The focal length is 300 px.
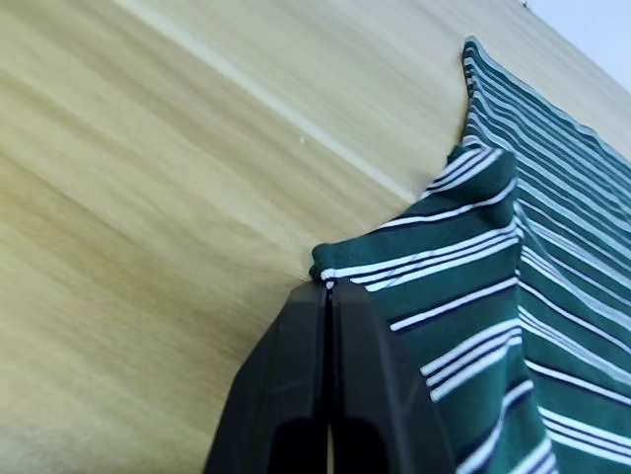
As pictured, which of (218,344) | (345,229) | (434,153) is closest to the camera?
(218,344)

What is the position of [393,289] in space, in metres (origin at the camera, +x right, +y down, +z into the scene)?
(0.027, 0.012, 0.108)

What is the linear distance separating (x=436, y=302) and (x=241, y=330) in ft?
0.24

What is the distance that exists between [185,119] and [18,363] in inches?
3.64

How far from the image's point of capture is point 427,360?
9.9 centimetres

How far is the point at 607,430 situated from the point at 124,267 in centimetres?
19.2

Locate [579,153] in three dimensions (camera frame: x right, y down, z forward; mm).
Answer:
(226, -90, 260)

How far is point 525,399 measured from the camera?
107 millimetres

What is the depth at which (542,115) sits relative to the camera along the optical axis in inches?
10.36

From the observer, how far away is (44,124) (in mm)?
93

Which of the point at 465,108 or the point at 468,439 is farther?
the point at 465,108

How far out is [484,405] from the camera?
0.312ft

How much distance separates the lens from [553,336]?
0.435 feet

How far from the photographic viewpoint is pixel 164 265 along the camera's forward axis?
0.295 feet

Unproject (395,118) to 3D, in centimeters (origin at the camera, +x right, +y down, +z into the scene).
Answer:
(4.6, -8.3, 18.0)

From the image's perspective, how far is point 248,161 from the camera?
11.8 centimetres

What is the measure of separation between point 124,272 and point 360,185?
98 millimetres

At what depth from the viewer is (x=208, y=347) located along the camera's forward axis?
84 mm

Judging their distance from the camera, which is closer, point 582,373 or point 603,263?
point 582,373

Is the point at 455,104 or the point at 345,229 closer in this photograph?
the point at 345,229

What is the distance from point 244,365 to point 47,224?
68 millimetres

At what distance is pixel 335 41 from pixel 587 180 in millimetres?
226

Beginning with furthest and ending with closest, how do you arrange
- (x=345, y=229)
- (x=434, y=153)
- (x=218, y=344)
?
(x=434, y=153), (x=345, y=229), (x=218, y=344)
